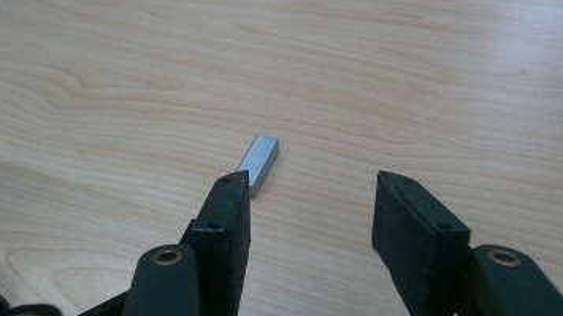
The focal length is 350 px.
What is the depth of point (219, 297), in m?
0.076
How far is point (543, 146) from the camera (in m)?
0.189
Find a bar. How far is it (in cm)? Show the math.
Pixel: (260, 164)
Edge pixels: (244, 157), (268, 170)
Size in the image = √((268 − 244)² + (170 − 157)²) = 27 px
True size ≈ 1.4 cm
Depth = focal length × true size ÷ size in the image = 350 × 1.4 ÷ 27 = 18.1 cm
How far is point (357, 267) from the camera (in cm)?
14.8
